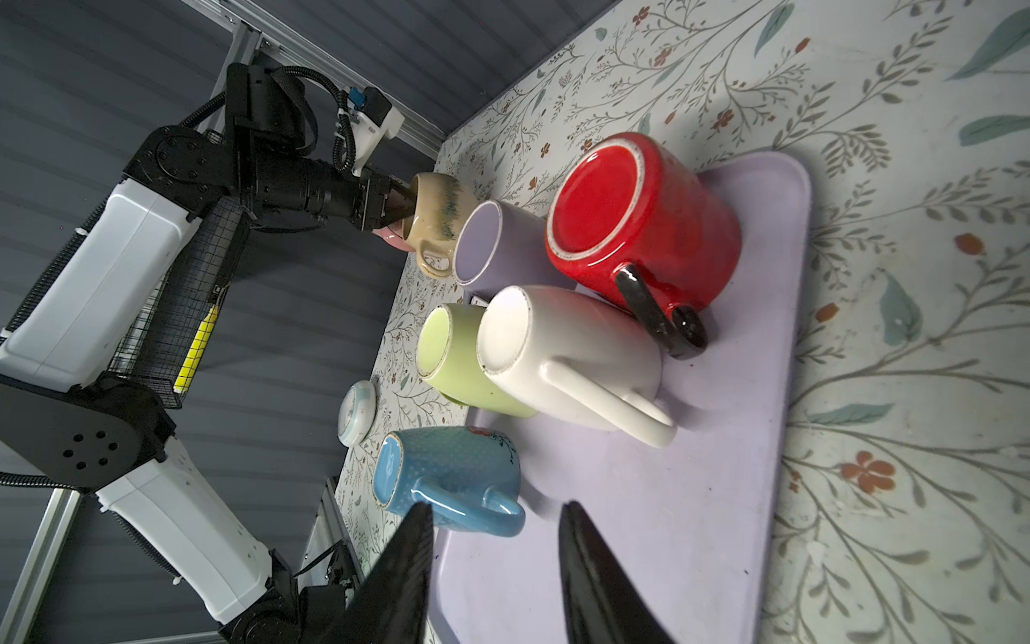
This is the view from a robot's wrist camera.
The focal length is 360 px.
hey, quick one: if someone slid the handle at (634, 414) over to the beige mug at (445, 202), would it be getting closer to the camera or farther from it?
Answer: farther
On the screen, to get to the tray at (677, 504), which vertical direction does the beige mug at (445, 202) need to take?
Answer: down
Seen from the wrist camera, is moving the cream mug at (574, 358) toward the small pale lid at (355, 419) a move to the right or to the left?
Answer: left
What is the depth of the small pale lid at (355, 419) relative to the tray at (677, 504), as seen from the camera: closer or farther?
Answer: farther
Find the handle at (634, 414) in the image. Is the small pale lid at (355, 419) to the right or left of it?
Answer: left
which way does the small pale lid at (355, 419) move in the image to get to the beige mug at (445, 202), up or down?
Answer: up
In the picture, is the tray at (677, 504) further left or further right than the small pale lid at (355, 419)?
Answer: right
As seen in the frame, should the cream mug at (574, 358) be carried up or down to reach the tray at (677, 504)?
Answer: down
